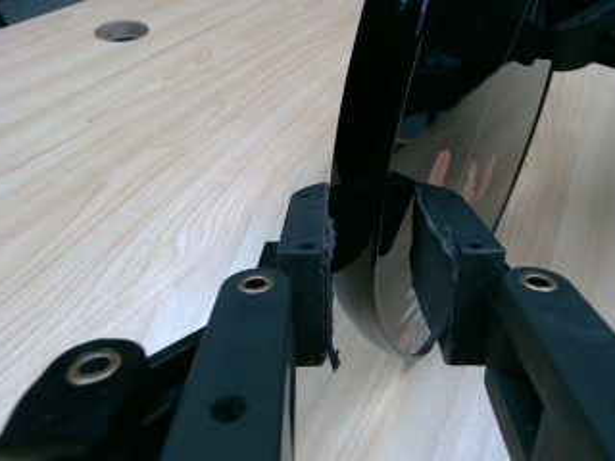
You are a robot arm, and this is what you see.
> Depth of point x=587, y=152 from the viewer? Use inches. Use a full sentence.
In this image, the depth of point x=587, y=152 is roughly 12.4 inches.
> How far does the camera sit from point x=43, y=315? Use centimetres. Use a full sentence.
The estimated depth of point x=43, y=315 from the camera is 21.6 centimetres.
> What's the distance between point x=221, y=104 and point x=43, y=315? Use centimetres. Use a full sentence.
From point x=221, y=104 to point x=43, y=315 it is 20.3 centimetres.
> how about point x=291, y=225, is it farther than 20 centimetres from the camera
no
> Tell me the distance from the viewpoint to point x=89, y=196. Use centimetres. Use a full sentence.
In this image, the depth of point x=89, y=196 is roughly 27.1 centimetres.
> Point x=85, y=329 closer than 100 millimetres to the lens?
no
